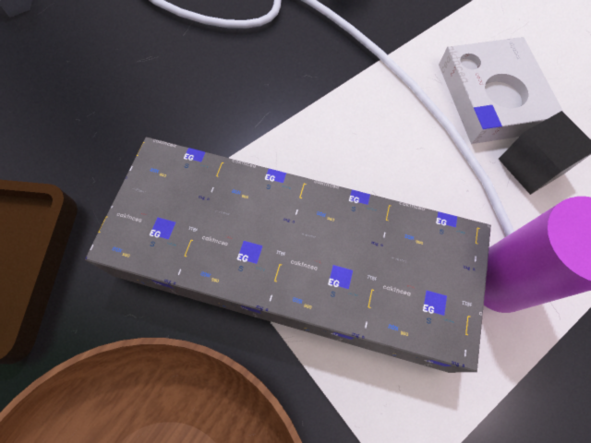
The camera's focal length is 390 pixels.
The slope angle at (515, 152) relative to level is 90 deg.
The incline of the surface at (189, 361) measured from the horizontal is 55 deg.
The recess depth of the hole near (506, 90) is 9 mm.
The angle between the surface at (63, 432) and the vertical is 54 deg.
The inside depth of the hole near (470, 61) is 6 mm.
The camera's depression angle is 68 deg.
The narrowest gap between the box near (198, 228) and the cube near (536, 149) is 70 mm.
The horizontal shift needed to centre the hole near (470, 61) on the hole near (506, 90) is 38 mm.
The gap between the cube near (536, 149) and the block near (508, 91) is 4 mm.
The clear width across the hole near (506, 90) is 34 mm.
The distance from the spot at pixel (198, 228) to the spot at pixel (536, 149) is 236 mm.
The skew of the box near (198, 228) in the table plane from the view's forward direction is 77 deg.
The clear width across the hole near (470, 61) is 17 mm.
